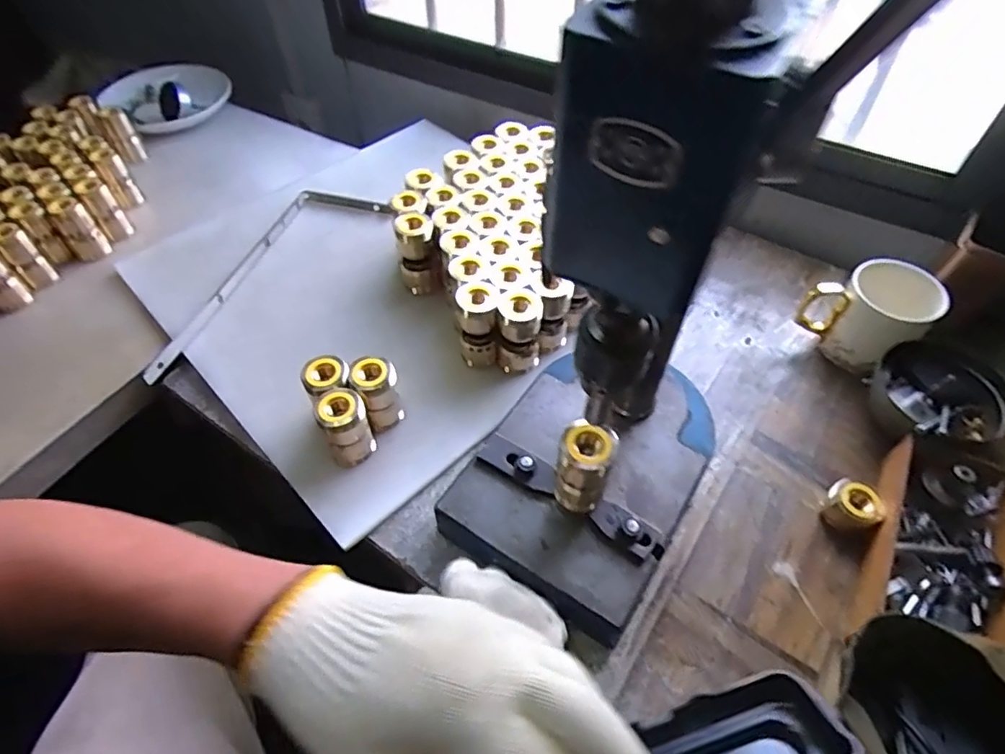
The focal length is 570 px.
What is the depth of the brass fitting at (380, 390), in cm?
54.3
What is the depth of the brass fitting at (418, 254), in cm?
65.5
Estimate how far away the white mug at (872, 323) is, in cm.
59.0
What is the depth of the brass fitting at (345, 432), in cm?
52.4
